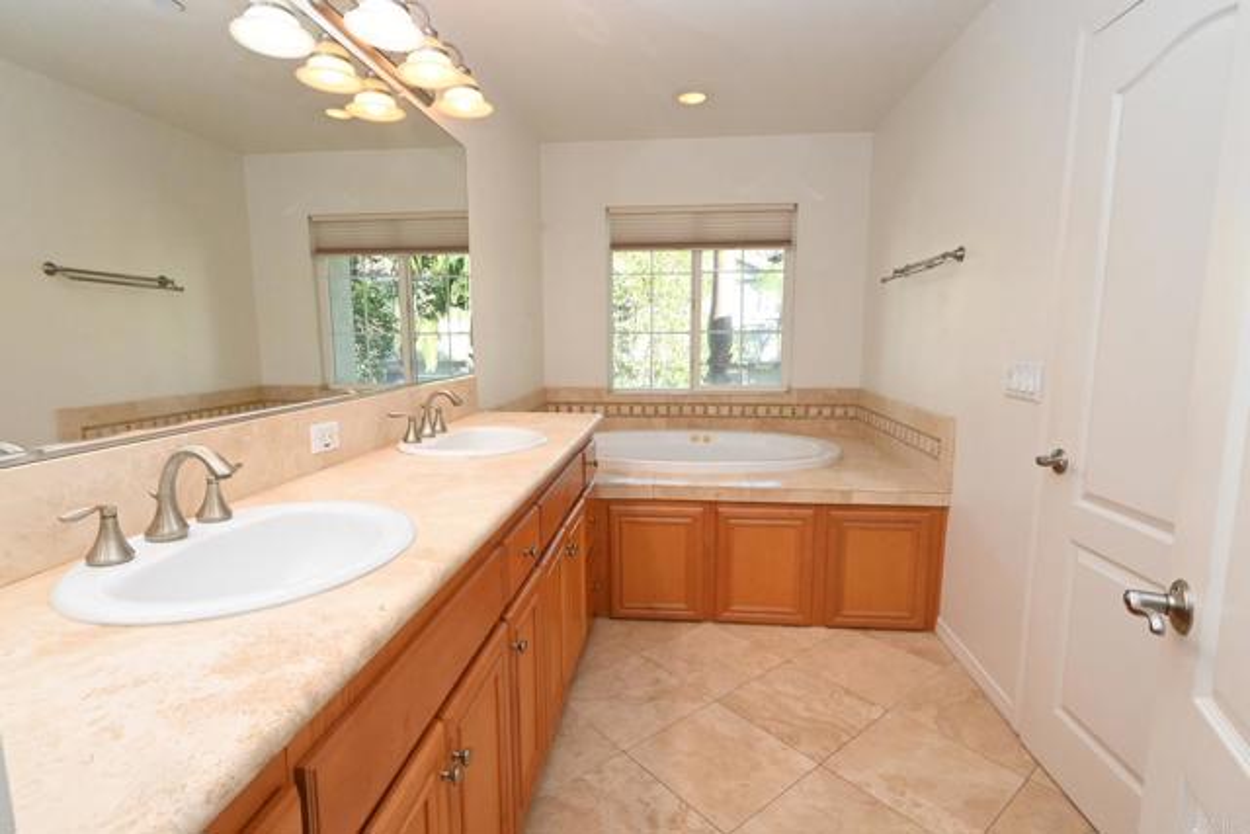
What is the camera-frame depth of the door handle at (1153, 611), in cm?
81.2
